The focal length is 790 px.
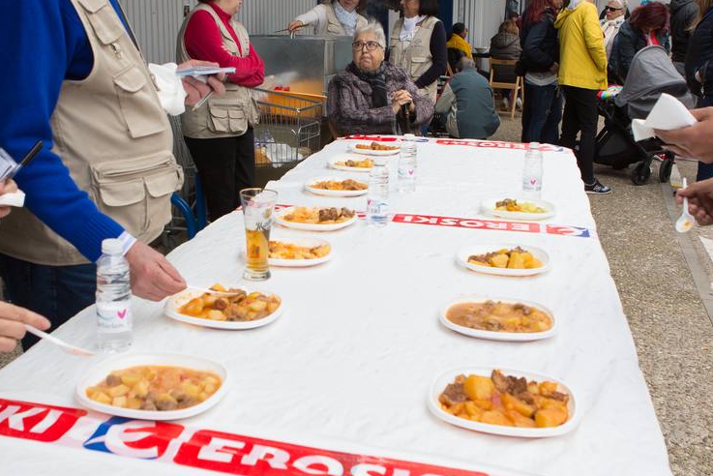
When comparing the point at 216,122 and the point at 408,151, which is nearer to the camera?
the point at 408,151

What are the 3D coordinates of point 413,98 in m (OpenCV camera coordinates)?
(0.42, -1.05, 5.89)

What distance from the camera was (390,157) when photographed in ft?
12.8

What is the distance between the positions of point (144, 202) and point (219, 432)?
887mm

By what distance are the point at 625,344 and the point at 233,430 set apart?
923 millimetres

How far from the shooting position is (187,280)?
7.15ft

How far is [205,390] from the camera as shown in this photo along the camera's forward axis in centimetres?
150

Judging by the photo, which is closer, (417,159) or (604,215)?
(417,159)

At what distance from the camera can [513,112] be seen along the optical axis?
12092 mm

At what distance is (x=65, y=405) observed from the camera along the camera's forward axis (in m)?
1.47

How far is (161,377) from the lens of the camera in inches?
61.0

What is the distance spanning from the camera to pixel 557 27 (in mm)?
7487

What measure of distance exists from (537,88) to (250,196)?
6.22 metres

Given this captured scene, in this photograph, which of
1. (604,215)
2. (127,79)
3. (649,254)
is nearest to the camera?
(127,79)

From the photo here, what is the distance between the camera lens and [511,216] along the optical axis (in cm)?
288

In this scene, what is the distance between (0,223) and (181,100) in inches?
25.7

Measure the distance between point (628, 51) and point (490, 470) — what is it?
7.55m

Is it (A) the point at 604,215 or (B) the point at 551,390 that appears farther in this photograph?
(A) the point at 604,215

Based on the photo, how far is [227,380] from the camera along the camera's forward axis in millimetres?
1533

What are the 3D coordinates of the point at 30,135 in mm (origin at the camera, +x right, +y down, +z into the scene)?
(-730, -228, 1715)

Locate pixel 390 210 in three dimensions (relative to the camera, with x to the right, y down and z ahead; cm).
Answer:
(12, -10, 295)

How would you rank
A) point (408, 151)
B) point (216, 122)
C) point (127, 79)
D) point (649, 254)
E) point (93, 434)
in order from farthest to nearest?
point (649, 254) > point (216, 122) > point (408, 151) > point (127, 79) > point (93, 434)

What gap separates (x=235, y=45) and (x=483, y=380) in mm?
3573
